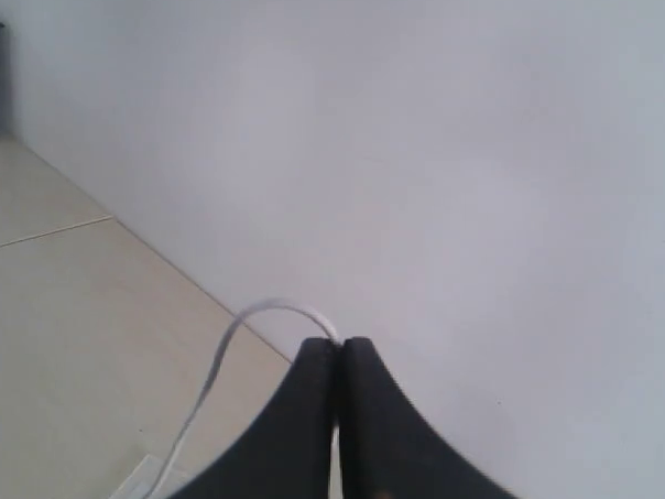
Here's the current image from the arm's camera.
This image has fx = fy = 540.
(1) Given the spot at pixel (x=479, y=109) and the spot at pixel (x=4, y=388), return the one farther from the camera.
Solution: The spot at pixel (x=4, y=388).
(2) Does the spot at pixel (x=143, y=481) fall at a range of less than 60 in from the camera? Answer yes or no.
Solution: Yes.
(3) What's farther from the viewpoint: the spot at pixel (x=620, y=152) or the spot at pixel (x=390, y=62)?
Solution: The spot at pixel (x=390, y=62).
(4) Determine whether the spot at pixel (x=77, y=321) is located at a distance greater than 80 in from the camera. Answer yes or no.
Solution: No.
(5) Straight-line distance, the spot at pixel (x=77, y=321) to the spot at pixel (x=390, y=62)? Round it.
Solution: ~23 in.
